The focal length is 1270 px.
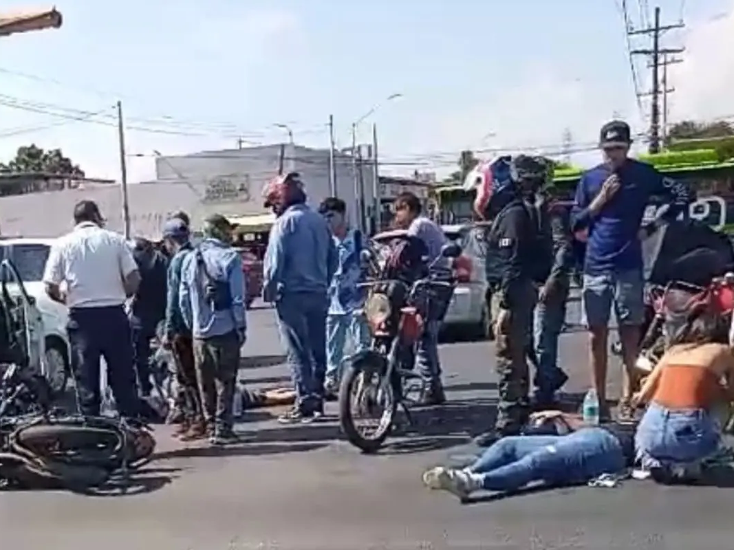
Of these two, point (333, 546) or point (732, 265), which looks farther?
point (732, 265)

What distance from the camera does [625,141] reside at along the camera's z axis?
29.2 ft

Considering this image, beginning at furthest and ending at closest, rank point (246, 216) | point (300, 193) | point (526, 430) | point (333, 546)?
point (246, 216)
point (300, 193)
point (526, 430)
point (333, 546)

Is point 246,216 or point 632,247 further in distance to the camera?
point 246,216

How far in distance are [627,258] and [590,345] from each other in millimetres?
808

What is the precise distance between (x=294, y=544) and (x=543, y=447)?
5.52 feet

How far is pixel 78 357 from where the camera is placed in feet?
31.5

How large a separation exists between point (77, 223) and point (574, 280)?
4.14 m

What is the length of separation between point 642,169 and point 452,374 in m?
5.21

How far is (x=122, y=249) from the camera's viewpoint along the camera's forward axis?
968cm

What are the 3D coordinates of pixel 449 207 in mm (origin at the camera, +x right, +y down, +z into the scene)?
(2014, -1637, 31106)

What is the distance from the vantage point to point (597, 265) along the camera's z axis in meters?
9.10

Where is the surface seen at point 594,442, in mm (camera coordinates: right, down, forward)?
(1356, 1001, 7621)

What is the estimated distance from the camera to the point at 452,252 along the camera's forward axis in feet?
34.0

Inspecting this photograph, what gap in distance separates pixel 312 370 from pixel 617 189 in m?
3.08

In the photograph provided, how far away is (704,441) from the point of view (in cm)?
745

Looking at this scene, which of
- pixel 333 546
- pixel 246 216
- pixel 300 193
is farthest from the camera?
pixel 246 216

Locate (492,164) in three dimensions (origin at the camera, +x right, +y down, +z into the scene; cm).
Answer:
(90, -80, 919)

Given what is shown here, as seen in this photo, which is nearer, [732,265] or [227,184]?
[732,265]

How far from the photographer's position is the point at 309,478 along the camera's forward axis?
27.6ft

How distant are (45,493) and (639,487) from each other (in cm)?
378

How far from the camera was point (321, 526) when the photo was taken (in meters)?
7.15

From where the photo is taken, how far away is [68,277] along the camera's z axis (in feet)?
31.2
